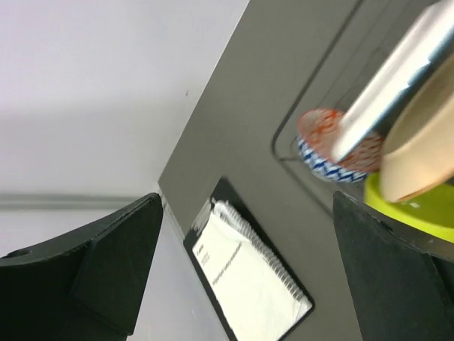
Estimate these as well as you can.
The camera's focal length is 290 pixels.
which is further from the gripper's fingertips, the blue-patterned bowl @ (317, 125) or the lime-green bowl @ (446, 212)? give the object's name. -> the blue-patterned bowl
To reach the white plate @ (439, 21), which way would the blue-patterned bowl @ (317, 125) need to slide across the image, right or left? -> right
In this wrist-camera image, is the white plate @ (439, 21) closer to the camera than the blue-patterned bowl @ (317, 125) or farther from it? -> closer
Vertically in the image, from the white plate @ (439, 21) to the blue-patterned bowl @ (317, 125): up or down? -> down
